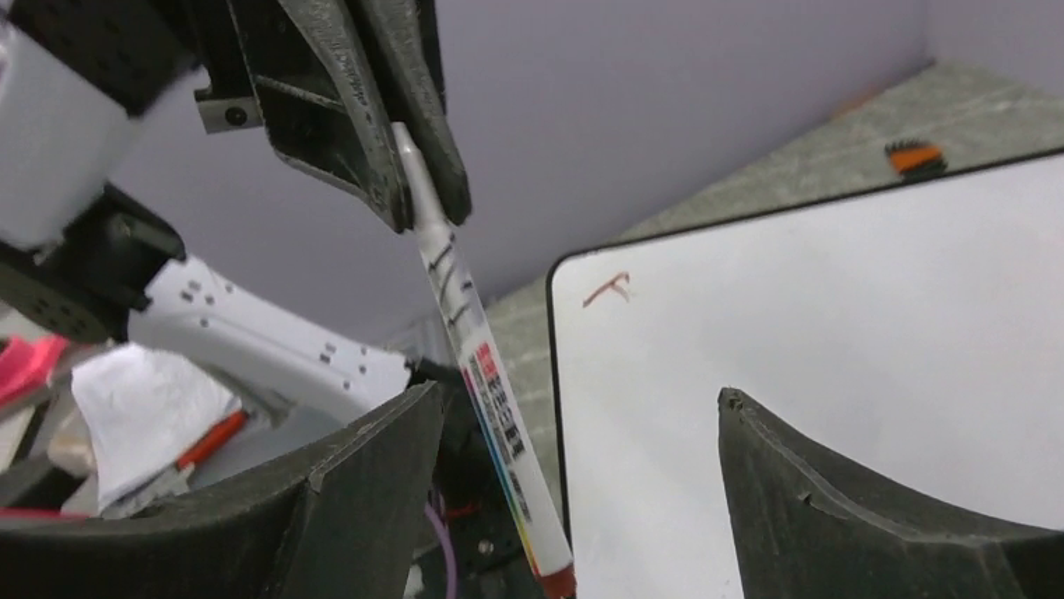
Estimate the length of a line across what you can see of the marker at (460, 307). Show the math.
Physical span ≈ 13.1 cm
Edges: (395, 123), (564, 598)
Apparent span = √((564 - 395)² + (598 - 123)²) = 504 px
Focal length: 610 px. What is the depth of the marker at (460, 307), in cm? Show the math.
Depth = focal length × physical span / apparent span = 610 × 13.1 / 504 = 15.9 cm
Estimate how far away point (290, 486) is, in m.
0.084
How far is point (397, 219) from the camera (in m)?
0.152
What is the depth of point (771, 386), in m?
0.407
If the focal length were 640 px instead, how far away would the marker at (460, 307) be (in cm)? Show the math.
Depth = focal length × physical span / apparent span = 640 × 13.1 / 504 = 16.6 cm
